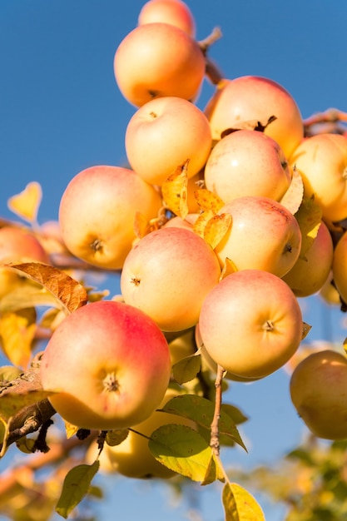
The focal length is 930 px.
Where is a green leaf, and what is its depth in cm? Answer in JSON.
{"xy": [203, 415], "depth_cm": 54.2}
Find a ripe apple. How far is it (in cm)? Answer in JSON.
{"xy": [106, 365], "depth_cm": 46.6}
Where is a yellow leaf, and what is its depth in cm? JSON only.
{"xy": [176, 191], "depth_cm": 57.1}
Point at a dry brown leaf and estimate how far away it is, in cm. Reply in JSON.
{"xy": [55, 284], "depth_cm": 52.4}
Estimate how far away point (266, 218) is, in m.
0.53
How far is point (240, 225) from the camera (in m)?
0.53
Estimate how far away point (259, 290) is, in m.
0.49
